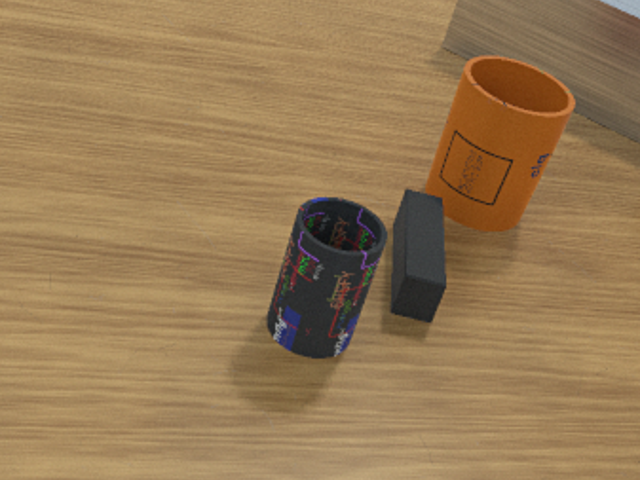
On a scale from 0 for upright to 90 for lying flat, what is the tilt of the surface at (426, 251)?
90 deg
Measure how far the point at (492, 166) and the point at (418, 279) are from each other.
8.7 centimeters
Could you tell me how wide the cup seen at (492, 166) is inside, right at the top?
5.0 centimeters
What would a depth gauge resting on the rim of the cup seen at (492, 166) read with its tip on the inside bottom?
6.7 centimeters
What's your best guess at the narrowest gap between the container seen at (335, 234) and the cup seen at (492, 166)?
10.1 centimeters
